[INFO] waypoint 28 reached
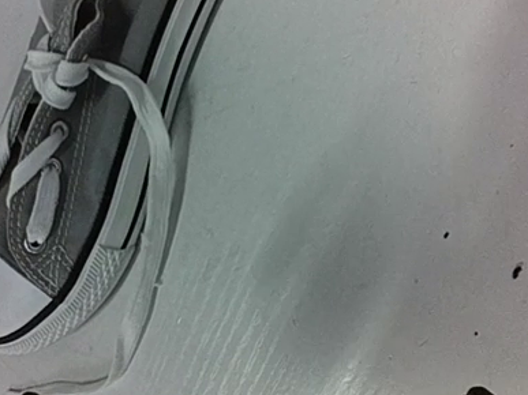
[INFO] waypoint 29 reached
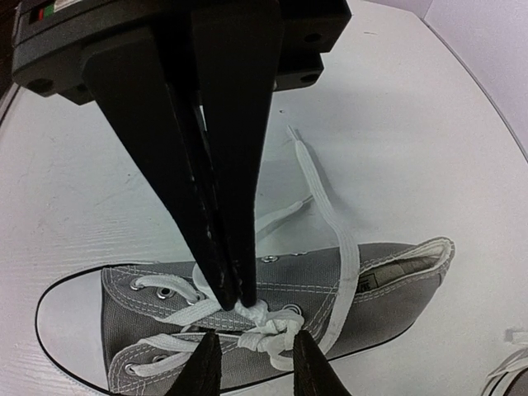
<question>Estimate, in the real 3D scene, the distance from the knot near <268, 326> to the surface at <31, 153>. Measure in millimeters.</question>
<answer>276</answer>
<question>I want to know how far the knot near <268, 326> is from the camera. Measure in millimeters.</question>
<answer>121</answer>
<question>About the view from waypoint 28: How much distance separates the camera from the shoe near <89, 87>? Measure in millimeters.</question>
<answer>176</answer>
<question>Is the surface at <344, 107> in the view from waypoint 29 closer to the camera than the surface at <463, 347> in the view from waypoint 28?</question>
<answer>no</answer>
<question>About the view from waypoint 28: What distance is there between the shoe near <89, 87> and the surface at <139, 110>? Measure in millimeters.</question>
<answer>23</answer>
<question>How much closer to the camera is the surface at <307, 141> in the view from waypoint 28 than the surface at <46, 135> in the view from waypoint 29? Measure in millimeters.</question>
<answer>54</answer>
